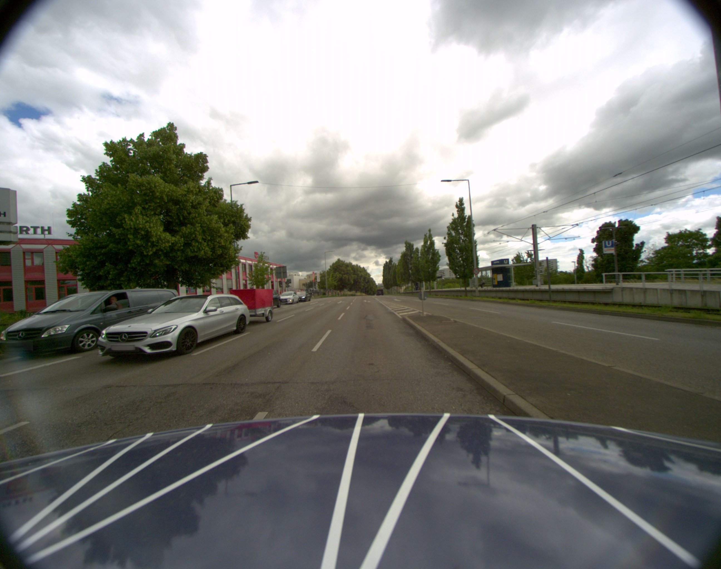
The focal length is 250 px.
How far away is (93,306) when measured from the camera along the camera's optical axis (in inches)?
347

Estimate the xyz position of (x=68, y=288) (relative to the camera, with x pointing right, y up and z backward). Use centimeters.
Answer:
(-2989, -11, -2578)

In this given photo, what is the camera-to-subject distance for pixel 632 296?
15.7 m

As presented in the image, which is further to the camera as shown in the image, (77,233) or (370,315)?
(77,233)

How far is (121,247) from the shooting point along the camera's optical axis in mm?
13333

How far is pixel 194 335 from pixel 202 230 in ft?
34.3

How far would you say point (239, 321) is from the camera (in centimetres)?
914

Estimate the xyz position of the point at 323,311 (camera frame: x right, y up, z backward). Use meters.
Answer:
(-2.78, -1.72, -18.30)

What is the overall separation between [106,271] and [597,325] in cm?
2156

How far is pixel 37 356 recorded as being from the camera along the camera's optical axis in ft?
21.8

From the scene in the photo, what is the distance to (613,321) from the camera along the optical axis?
944 cm

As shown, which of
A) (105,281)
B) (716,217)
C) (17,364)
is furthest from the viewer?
(716,217)

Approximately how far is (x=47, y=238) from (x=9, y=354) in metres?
30.8

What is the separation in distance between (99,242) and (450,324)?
17180 mm

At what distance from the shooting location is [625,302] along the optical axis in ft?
52.7

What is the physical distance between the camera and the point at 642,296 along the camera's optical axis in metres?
15.1

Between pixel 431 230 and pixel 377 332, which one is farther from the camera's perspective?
pixel 431 230

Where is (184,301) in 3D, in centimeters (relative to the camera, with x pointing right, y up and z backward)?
(-569, -44, -812)

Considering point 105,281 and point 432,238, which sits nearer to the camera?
point 105,281

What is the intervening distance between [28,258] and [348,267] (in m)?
58.6

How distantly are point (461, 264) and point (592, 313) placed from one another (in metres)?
14.8

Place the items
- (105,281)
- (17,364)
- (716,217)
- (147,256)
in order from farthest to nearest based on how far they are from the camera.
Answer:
(716,217)
(105,281)
(147,256)
(17,364)

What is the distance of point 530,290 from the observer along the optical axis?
23.6 meters
